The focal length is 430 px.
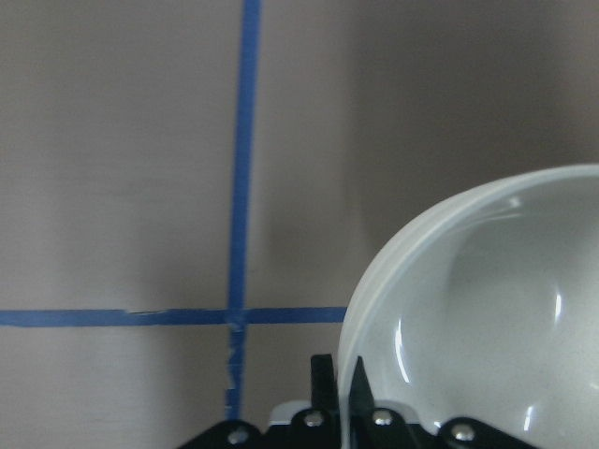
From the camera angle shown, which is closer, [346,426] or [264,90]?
[346,426]

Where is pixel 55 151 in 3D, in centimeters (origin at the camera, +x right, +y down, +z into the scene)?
(-13.2, -4.0, 23.3)

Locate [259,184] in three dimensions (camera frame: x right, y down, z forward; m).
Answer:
(-0.024, -0.024, 0.250)

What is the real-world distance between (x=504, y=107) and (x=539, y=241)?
3.97 inches

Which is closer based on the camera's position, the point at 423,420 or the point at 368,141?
the point at 423,420

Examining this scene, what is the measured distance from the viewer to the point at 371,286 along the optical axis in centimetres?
16.7

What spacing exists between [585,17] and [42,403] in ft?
1.303

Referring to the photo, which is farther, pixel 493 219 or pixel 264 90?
pixel 264 90

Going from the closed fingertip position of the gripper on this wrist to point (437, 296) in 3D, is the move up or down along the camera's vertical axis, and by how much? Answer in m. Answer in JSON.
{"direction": "up", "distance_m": 0.022}

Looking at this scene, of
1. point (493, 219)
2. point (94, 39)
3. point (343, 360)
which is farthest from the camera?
point (94, 39)

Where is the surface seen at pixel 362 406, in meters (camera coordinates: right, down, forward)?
(0.017, 0.051, 0.122)

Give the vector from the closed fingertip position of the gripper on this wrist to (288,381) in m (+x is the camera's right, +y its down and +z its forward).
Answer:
(-0.021, 0.040, 0.113)

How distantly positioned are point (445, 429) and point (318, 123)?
0.595 ft

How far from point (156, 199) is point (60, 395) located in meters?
0.131

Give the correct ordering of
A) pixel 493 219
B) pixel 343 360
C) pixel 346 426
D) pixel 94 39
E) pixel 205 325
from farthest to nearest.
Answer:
1. pixel 205 325
2. pixel 94 39
3. pixel 493 219
4. pixel 343 360
5. pixel 346 426

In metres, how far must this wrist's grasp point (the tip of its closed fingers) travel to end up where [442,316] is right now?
0.083

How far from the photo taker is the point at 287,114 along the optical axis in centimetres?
24.6

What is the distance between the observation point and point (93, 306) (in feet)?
0.818

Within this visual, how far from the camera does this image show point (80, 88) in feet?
0.753

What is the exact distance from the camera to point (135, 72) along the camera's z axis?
232mm

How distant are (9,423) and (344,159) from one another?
251 millimetres

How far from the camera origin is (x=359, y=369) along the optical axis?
14.6 cm

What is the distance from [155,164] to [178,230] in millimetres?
39

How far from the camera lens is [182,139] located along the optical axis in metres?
0.241

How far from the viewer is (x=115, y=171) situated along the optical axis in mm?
239

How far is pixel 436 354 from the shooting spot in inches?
8.66

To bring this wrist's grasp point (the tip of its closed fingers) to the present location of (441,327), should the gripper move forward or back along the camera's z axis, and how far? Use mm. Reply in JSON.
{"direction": "forward", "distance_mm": 59}
